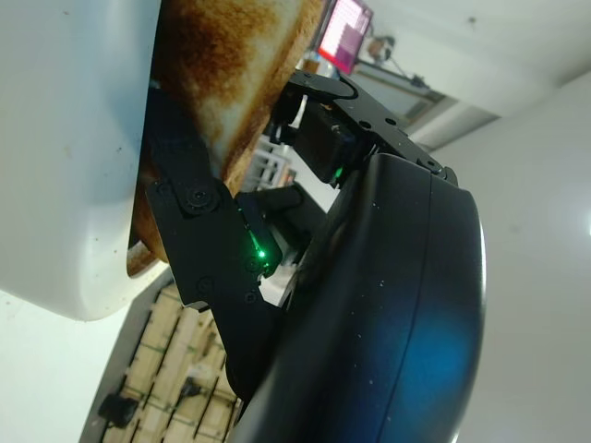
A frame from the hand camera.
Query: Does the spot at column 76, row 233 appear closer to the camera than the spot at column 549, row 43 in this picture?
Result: yes
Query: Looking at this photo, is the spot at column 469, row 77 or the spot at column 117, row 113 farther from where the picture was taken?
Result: the spot at column 469, row 77
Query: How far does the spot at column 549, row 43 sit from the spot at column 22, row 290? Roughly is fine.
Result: 3.64 m
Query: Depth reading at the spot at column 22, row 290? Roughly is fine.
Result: 0.09 m
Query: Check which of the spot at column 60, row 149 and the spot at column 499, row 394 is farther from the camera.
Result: the spot at column 499, row 394
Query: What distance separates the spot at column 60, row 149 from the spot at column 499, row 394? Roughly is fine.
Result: 2.95 m
